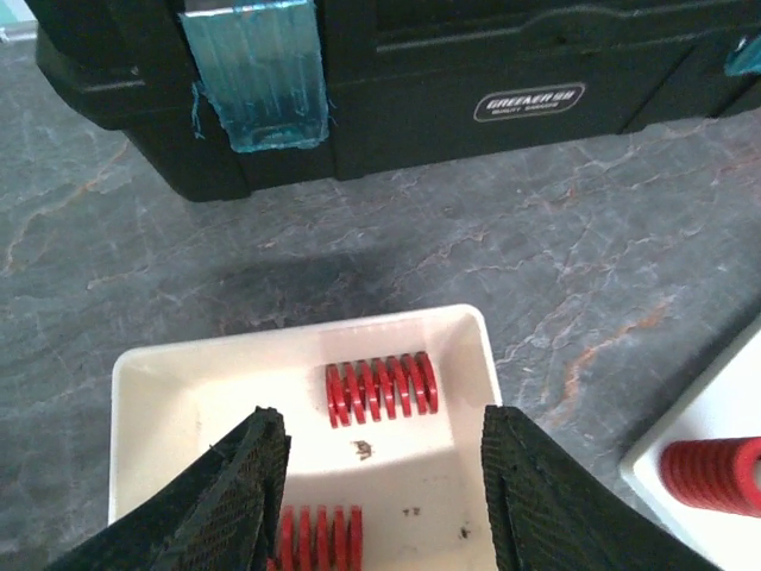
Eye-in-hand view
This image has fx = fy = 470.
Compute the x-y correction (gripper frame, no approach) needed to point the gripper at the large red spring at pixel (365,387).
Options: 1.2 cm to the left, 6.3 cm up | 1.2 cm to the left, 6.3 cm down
1.2 cm to the left, 6.3 cm down
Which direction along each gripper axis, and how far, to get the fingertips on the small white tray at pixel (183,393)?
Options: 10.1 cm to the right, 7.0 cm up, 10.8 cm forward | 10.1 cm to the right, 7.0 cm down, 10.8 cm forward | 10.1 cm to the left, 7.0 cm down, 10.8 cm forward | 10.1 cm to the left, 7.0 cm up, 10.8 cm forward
10.1 cm to the left, 7.0 cm down, 10.8 cm forward
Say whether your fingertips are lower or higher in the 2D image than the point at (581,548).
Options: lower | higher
higher
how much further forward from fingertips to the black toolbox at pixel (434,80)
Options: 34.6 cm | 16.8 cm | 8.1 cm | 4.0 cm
16.8 cm
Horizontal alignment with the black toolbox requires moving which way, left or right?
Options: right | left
right
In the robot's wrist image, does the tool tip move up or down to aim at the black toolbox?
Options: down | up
up
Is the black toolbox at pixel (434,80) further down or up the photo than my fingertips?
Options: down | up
up
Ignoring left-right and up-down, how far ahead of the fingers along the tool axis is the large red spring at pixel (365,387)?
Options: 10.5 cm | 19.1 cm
10.5 cm
